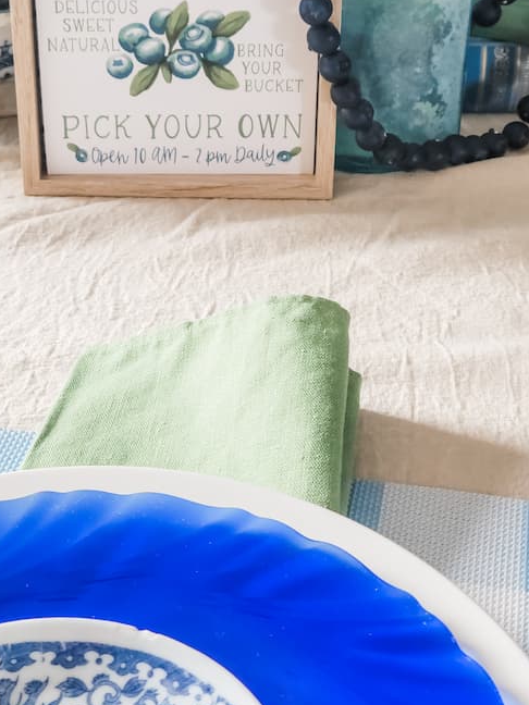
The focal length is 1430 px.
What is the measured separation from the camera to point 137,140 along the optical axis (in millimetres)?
905

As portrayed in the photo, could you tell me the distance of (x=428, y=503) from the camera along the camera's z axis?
2.10 feet

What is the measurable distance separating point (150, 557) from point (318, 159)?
45 centimetres

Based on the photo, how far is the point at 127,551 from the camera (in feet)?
1.68

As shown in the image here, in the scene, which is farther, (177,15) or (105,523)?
(177,15)

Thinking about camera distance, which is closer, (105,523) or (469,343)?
(105,523)

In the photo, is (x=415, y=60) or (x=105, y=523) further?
(x=415, y=60)

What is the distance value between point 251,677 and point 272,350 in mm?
234

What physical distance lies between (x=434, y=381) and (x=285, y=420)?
4.9 inches

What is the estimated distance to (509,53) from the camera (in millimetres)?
989

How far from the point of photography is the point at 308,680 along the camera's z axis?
1.53 feet

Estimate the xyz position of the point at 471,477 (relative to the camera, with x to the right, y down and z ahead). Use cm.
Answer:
(10, 6, 66)

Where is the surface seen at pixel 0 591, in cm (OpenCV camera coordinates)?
(-9, 8, 50)

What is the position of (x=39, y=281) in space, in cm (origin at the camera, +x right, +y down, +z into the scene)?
(-13, -4, 81)

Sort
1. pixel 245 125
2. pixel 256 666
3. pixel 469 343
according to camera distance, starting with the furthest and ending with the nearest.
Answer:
pixel 245 125 → pixel 469 343 → pixel 256 666

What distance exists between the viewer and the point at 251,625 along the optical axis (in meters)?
0.49

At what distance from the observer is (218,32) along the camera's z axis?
877 millimetres

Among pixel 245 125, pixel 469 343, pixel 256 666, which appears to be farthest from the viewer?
pixel 245 125

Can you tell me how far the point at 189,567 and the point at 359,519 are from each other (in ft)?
0.46

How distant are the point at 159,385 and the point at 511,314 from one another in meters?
0.22

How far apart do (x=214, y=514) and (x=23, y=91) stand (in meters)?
0.44

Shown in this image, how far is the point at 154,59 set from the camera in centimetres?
88

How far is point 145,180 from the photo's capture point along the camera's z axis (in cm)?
91
